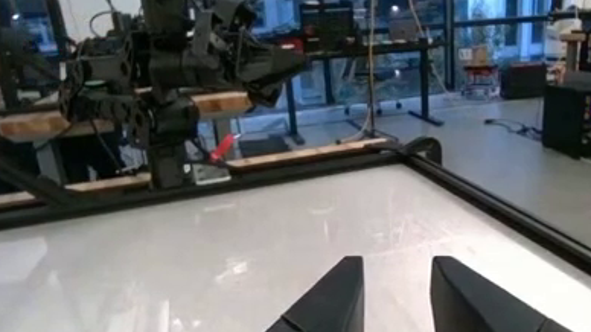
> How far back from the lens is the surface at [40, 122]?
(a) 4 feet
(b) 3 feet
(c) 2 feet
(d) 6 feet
(d)
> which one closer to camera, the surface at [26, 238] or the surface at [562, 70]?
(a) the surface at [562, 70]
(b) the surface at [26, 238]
(b)
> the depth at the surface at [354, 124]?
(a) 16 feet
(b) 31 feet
(a)
